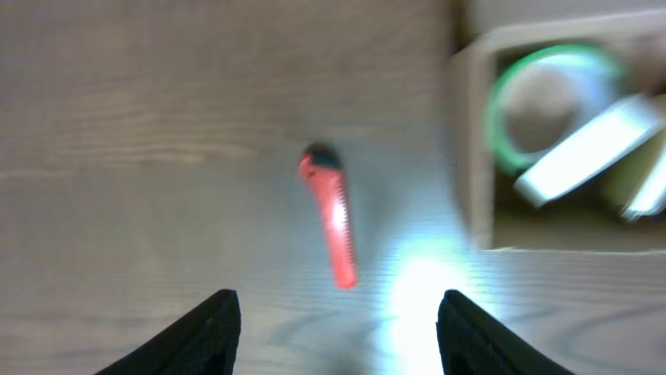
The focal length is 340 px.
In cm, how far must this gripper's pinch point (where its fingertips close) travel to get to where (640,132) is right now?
20.9

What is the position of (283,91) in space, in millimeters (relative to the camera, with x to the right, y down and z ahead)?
(-49, -91, 320)

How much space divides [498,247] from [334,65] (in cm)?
20.4

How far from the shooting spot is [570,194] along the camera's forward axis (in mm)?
294

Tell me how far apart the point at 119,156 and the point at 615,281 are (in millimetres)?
520

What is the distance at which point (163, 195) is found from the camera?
373 millimetres

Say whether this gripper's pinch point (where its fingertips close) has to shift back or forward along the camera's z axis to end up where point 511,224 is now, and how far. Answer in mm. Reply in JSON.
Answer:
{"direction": "forward", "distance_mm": 174}

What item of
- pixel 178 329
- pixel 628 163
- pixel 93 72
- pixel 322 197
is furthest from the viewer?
pixel 93 72

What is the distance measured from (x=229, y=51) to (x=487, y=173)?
254 millimetres

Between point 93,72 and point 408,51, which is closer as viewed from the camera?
point 408,51

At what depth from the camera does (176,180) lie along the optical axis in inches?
14.38

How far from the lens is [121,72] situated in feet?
1.13

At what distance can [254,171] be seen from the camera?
0.35 metres

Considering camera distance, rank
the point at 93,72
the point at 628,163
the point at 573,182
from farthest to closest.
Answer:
the point at 93,72, the point at 628,163, the point at 573,182

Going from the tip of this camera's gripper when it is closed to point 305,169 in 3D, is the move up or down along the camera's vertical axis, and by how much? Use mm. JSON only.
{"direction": "up", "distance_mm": 51}

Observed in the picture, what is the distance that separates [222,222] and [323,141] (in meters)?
0.14

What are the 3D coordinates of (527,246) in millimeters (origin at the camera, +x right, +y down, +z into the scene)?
(129, 39, 226)

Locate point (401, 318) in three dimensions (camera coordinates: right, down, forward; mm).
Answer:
(71, 140, 363)

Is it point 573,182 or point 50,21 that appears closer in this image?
point 573,182

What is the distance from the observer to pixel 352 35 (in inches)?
11.70

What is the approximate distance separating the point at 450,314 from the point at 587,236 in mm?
208

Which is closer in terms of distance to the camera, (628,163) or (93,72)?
(628,163)

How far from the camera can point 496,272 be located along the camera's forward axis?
331 mm

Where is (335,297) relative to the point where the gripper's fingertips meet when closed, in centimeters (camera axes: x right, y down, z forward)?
(0.1, 8.6, 27.4)

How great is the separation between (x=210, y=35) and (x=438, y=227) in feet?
0.94

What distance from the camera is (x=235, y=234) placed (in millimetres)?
370

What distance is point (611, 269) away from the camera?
312 millimetres
